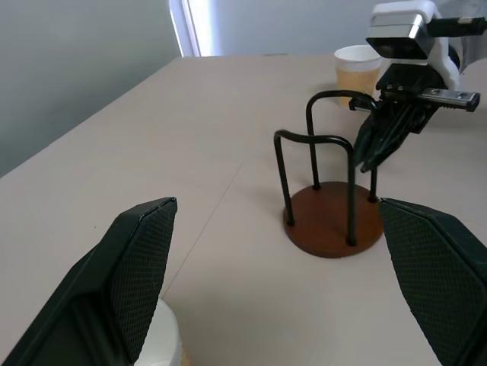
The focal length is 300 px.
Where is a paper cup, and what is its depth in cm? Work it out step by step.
Position in the image: (358, 62)
Edge pixels: (335, 63), (378, 71)
Span in the image = √((378 - 335)² + (71 - 63)²) = 44 px
Actual span ≈ 6.5 cm
Depth = focal length · actual span / span in the image = 300 · 6.5 / 44 = 44.3 cm
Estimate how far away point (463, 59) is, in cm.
27.2
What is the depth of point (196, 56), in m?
1.005
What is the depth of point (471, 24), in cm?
20.2
